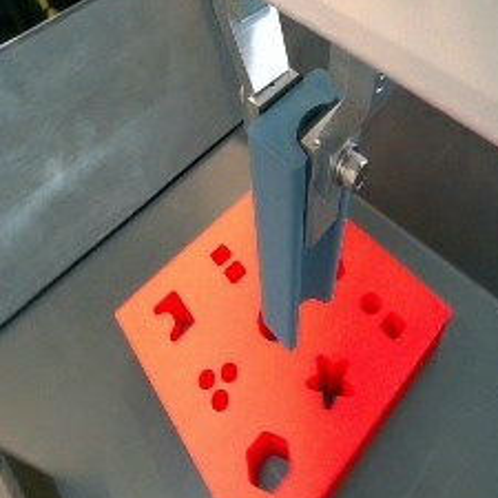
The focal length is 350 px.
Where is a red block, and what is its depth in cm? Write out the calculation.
Position in the image: (237, 399)
Opposite edges: (162, 270), (364, 446)
Apparent size = sqrt((364 - 162)**2 + (446 - 270)**2) = 268 px
Physical size ~ 23.3 cm
Distance from the camera = focal length * physical size / apparent size = 350 * 23.3 / 268 = 30.4 cm
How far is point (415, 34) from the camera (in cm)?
6.7
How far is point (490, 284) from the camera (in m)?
0.363
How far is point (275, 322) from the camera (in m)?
0.183
